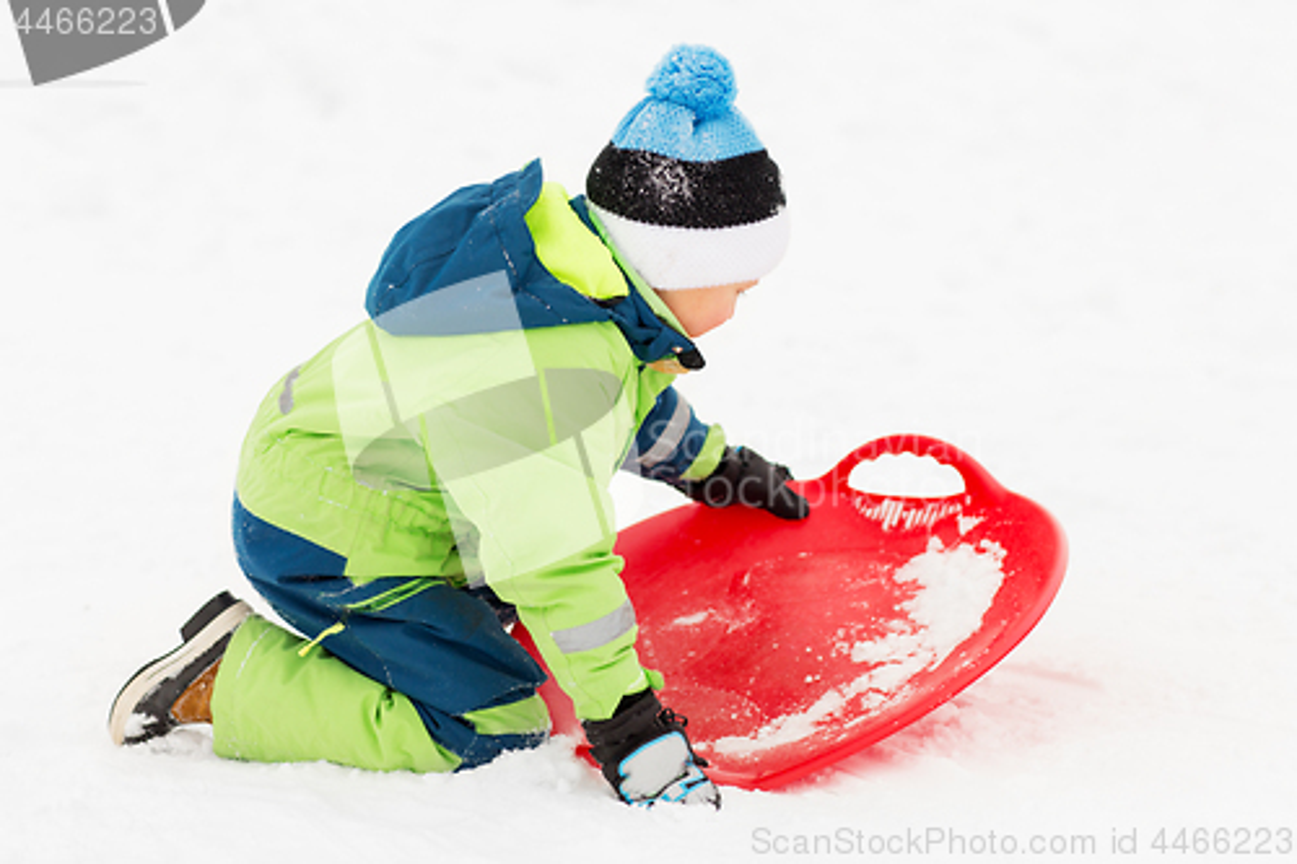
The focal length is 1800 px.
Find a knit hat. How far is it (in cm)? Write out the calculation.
Location: (691, 180)
Edges: (670, 53), (706, 286)
Size in the image = √((706 - 670)² + (286 - 53)²) = 236 px
Actual size ≈ 23.8 cm
Distance = focal length · actual size / size in the image = 1800 · 23.8 / 236 = 181.5 cm
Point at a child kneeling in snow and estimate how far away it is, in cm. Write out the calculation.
Location: (488, 468)
Edges: (297, 758), (732, 79)
Size in the image = √((732 - 297)² + (758 - 79)²) = 806 px
Actual size ≈ 82.5 cm
Distance = focal length · actual size / size in the image = 1800 · 82.5 / 806 = 184.2 cm
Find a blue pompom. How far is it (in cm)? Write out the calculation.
Location: (696, 81)
Edges: (657, 68), (737, 92)
Size in the image = √((737 - 657)² + (92 - 68)²) = 84 px
Actual size ≈ 8.4 cm
Distance = focal length · actual size / size in the image = 1800 · 8.4 / 84 = 180.0 cm
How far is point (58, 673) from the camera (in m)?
2.10
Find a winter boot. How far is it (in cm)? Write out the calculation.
Location: (177, 678)
Edges: (123, 743), (239, 600)
Size in the image = √((239 - 123)² + (743 - 600)²) = 184 px
Actual size ≈ 19.8 cm
Distance = focal length · actual size / size in the image = 1800 · 19.8 / 184 = 193.7 cm
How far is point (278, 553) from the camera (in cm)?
192.0
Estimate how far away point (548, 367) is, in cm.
177.9
